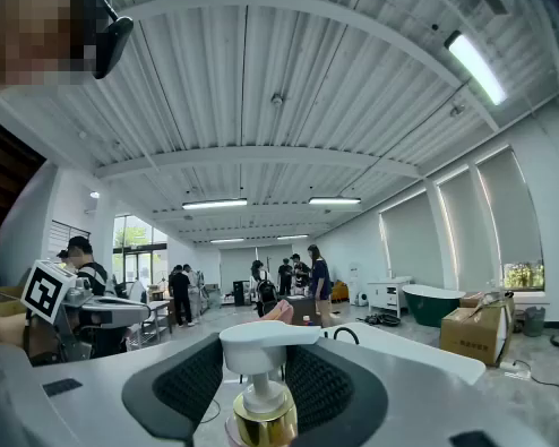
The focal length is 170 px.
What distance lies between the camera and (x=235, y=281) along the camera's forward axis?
5369mm

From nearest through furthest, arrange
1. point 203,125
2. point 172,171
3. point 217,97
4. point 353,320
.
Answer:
point 217,97 < point 203,125 < point 172,171 < point 353,320

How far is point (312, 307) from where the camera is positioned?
2.768 metres

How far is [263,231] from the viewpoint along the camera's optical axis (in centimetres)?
548.8

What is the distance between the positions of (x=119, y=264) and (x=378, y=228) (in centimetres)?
901.6

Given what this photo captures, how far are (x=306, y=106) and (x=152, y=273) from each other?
21.699 feet

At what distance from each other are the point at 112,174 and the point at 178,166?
3.113 ft

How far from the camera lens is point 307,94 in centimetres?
154.0

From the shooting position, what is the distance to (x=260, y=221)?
5.121 metres

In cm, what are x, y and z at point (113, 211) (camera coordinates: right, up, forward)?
(-252.2, 28.3, 193.5)

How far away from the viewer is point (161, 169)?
6.160 feet

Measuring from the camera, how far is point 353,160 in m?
2.525

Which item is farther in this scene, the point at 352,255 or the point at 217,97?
the point at 352,255

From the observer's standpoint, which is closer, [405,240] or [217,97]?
[217,97]

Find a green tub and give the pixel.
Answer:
[438,302]

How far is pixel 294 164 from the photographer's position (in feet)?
8.938

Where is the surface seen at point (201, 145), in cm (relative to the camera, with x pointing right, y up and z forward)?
(-95.1, 101.6, 196.3)

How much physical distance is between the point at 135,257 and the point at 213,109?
630.4 cm
